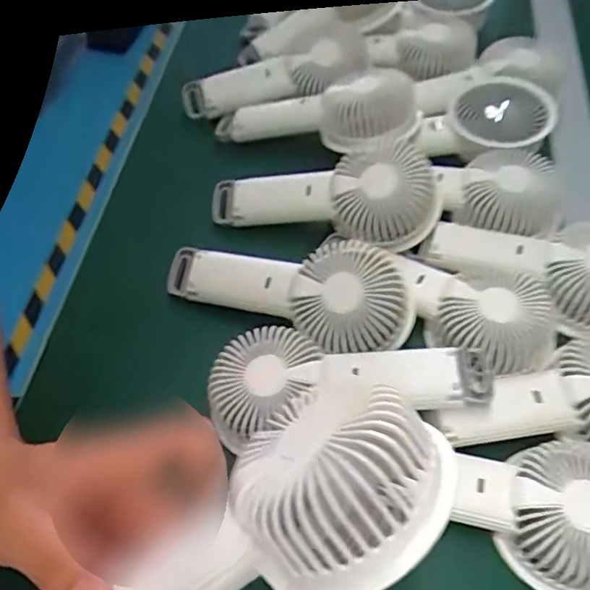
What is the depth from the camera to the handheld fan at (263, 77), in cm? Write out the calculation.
Edge pixels: (185, 112), (365, 44)
Real size across the view ~ 17.6 cm
Size in the image = sqrt((365 - 185)**2 + (112 - 44)**2) = 192 px
Focal length ~ 560 px
Depth = focal length * real size / size in the image = 560 * 17.6 / 192 = 51.3 cm
